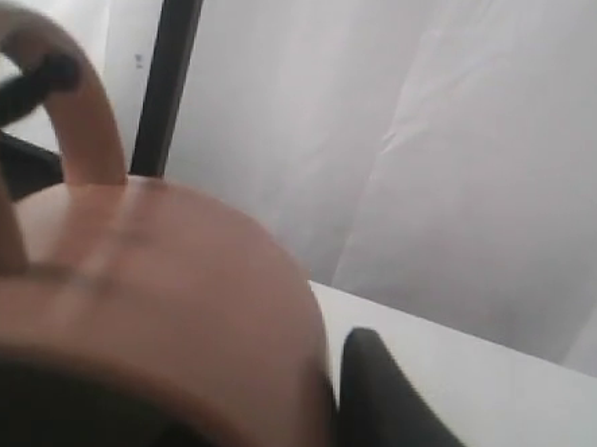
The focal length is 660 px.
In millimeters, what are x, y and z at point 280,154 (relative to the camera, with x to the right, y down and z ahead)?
(-15, -61, 583)

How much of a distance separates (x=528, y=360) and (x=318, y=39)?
30.2 cm

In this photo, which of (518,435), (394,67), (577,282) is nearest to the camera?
(518,435)

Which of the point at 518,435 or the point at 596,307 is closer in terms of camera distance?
the point at 518,435

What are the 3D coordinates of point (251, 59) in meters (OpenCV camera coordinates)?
(-0.038, -0.134, 0.538)

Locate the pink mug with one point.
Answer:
(151, 268)

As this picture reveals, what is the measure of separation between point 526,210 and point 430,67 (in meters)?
0.156

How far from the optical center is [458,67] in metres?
0.512

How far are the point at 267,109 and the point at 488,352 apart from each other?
26.6cm

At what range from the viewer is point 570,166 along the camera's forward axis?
0.544 metres

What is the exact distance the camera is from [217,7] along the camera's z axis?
51.8 centimetres

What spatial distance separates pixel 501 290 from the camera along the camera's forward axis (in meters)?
0.623

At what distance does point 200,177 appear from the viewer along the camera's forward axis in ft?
2.007

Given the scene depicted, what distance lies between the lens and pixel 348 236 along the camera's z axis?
2.031 ft

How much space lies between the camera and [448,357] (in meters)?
0.506

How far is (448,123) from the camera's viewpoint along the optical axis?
54.0 centimetres

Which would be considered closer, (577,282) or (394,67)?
(394,67)

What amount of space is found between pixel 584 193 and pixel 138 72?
39.3 centimetres
